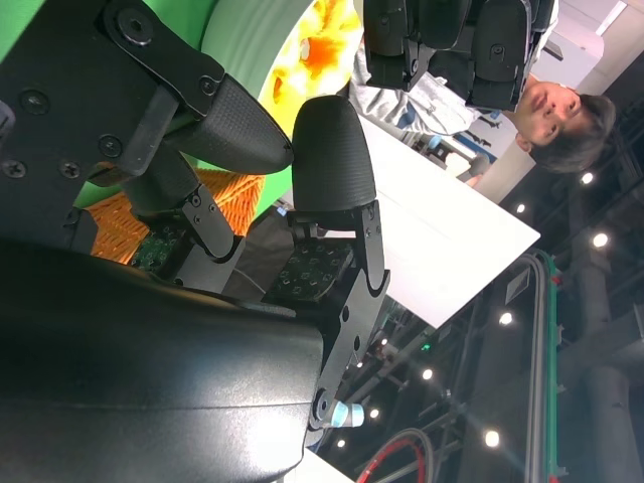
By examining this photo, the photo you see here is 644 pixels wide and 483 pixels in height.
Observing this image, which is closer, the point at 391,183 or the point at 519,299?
the point at 391,183

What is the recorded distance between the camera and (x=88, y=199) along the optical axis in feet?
1.073

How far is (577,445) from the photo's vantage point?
297.7 cm

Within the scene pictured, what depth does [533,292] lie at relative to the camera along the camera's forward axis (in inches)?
177.18

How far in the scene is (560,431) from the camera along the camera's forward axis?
3172 millimetres

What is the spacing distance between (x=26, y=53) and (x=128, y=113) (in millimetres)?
15

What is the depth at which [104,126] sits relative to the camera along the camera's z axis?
0.066 m

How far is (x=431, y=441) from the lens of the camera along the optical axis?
438.6cm

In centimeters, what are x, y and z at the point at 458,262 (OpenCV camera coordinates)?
(97.8, 16.1, 291.9)

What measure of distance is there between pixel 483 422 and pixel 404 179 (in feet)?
9.097

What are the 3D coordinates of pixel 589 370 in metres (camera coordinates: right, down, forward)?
(2.225, 1.108, 3.283)

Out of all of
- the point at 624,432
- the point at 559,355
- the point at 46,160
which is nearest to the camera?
the point at 46,160

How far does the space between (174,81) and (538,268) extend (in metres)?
5.170

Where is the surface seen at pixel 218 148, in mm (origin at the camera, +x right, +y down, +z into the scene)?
(-25, -21, 89)

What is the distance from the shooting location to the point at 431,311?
10.616 feet

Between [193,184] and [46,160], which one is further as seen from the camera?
[193,184]

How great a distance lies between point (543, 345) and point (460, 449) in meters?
1.372

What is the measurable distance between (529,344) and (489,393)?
67.2 cm

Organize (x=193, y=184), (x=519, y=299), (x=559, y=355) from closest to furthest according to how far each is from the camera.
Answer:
(x=193, y=184) → (x=559, y=355) → (x=519, y=299)

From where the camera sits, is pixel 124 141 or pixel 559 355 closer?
pixel 124 141

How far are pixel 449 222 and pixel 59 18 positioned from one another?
2883mm

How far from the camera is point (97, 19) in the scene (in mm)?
64

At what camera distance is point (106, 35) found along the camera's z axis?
6.5 cm
